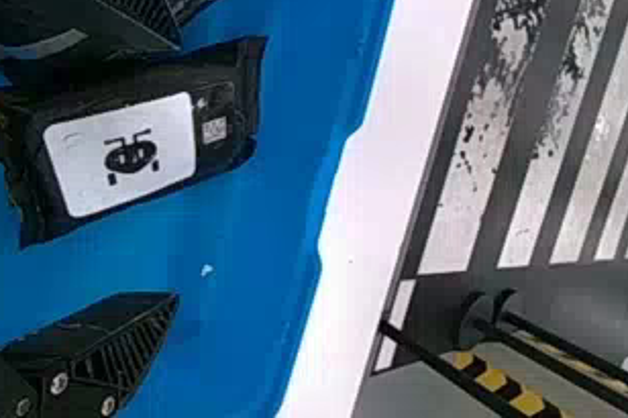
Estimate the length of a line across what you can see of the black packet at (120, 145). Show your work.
Actual size ≈ 12.6 cm
Endpoints: (5, 168), (257, 118)
Apparent size = sqrt((257 - 5)^2 + (168 - 118)^2) = 257 px
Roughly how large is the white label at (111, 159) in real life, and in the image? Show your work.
Actual size ≈ 6.6 cm
Endpoints: (55, 174), (195, 139)
Apparent size = sqrt((195 - 55)^2 + (174 - 139)^2) = 144 px
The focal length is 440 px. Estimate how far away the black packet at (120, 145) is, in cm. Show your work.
Depth = focal length * actual size / apparent size = 440 * 12.6 / 257 = 21.6 cm
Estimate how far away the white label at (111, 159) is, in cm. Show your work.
Depth = focal length * actual size / apparent size = 440 * 6.6 / 144 = 20.2 cm
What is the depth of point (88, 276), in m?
0.257
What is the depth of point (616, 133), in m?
3.121
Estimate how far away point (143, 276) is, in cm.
27.9
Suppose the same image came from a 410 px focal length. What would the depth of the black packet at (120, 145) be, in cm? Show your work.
Depth = focal length * actual size / apparent size = 410 * 12.6 / 257 = 20.1 cm
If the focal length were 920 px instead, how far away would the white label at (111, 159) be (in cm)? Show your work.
Depth = focal length * actual size / apparent size = 920 * 6.6 / 144 = 42.2 cm
